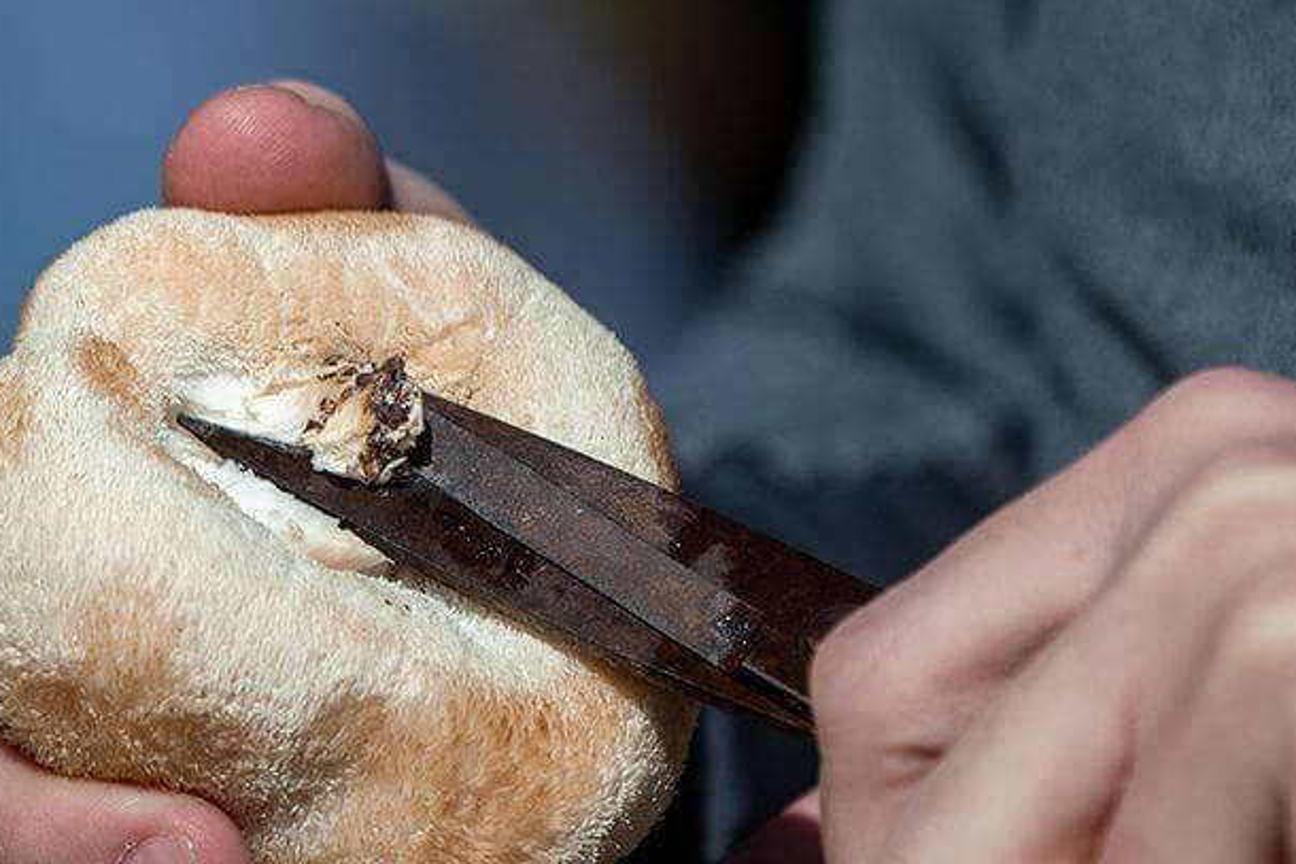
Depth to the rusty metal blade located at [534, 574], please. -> 0.330 meters
